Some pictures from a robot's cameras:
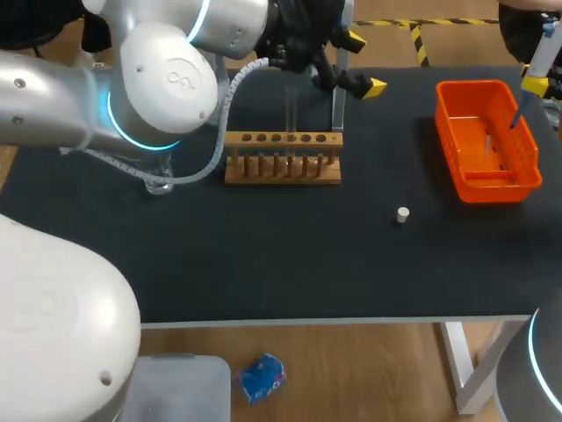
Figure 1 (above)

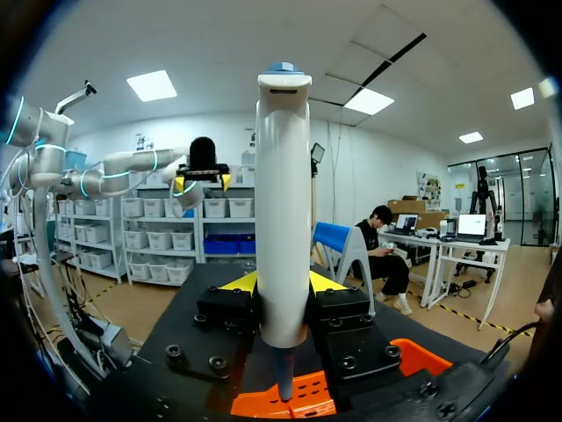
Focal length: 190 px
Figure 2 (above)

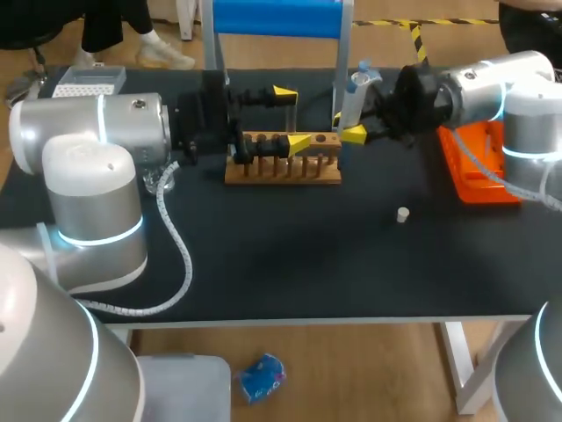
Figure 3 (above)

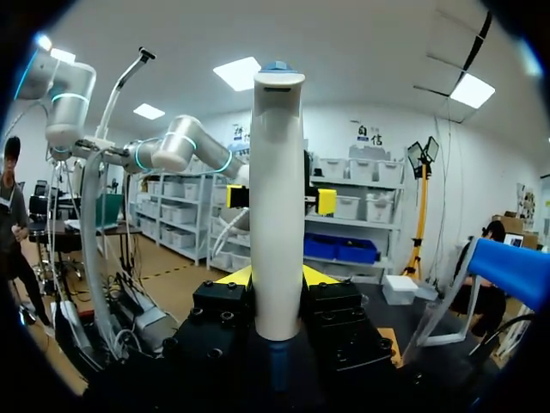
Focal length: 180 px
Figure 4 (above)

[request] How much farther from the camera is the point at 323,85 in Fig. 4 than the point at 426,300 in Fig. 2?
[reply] 0.70 m
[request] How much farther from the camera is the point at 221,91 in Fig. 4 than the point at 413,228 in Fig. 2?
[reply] 0.53 m
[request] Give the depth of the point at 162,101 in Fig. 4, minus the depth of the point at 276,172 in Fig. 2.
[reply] 2.46 m
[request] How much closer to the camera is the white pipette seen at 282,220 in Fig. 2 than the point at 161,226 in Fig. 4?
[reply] 2.83 m
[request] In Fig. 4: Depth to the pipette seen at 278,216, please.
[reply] about 0.08 m
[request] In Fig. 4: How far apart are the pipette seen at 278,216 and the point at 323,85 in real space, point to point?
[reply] about 2.56 m
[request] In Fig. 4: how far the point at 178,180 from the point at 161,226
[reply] about 0.95 m
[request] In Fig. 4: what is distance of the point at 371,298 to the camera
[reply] about 0.51 m
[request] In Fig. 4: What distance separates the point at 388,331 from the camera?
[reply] about 0.22 m
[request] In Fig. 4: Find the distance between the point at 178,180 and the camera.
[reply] about 3.13 m
